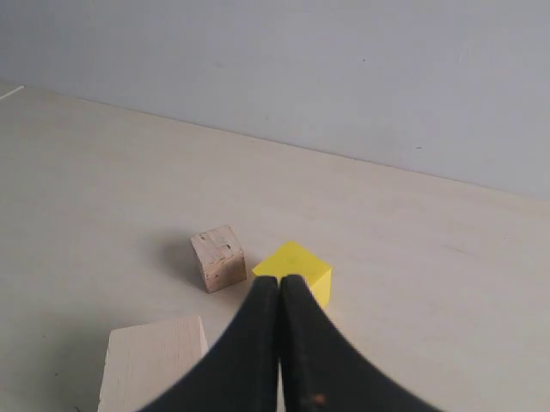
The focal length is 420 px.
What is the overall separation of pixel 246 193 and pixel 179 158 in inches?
6.07

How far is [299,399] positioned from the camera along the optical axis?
0.065m

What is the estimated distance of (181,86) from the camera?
75.8 centimetres

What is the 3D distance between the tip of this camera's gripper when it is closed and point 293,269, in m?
0.325

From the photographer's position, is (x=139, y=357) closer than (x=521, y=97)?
Yes

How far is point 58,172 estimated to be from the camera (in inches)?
27.58

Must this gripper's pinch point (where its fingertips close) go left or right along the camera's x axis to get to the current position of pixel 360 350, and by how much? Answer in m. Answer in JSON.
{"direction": "right", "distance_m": 0.087}

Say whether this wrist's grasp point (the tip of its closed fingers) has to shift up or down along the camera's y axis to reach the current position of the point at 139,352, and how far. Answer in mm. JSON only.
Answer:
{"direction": "down", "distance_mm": 103}

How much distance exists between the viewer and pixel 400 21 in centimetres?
53.0

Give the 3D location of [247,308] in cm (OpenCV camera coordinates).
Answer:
(-0.6, 2.7, 9.6)

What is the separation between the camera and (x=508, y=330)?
442mm

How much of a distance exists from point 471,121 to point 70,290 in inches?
21.82

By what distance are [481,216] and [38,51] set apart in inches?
34.44

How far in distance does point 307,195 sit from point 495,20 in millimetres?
317

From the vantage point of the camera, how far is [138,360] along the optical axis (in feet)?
1.149

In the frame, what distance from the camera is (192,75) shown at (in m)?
0.732

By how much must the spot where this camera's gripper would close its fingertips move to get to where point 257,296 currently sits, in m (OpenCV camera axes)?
(-0.005, -0.008, -0.019)

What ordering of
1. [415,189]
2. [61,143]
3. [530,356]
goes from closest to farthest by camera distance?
[530,356] < [415,189] < [61,143]

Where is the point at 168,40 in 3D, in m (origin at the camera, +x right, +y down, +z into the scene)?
(-0.174, -0.247, 0.710)

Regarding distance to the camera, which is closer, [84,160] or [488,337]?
[488,337]

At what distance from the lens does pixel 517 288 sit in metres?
0.481

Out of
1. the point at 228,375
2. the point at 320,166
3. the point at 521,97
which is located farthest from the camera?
the point at 320,166

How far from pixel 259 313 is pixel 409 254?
1.538 feet

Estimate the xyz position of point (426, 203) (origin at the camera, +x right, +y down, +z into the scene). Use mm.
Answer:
(215, 21, 596)

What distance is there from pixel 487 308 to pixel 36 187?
0.652 m

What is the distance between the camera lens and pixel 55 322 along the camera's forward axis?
48.0 cm

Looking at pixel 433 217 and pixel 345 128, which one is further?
pixel 345 128
